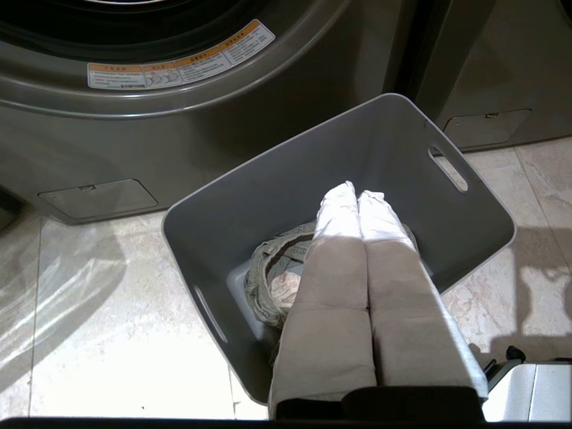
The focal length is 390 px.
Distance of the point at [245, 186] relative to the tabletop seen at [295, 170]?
I can't find the tabletop in this picture.
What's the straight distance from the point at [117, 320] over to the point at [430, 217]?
58 cm
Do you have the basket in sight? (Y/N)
Y
